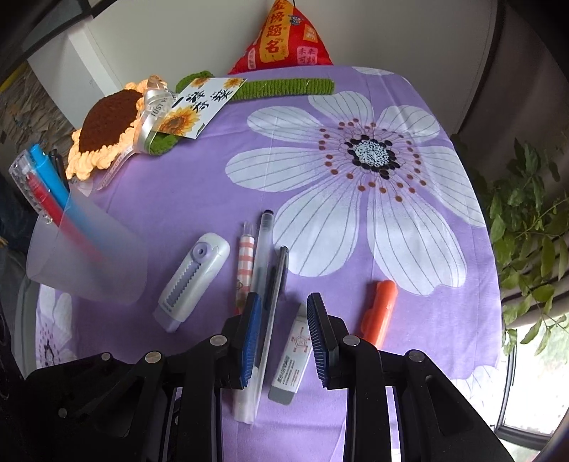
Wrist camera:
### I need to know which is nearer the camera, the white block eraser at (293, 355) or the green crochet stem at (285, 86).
white block eraser

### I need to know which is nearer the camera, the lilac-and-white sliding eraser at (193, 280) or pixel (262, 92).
lilac-and-white sliding eraser at (193, 280)

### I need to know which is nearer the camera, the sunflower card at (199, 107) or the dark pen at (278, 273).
dark pen

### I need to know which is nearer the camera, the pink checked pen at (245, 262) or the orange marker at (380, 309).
orange marker

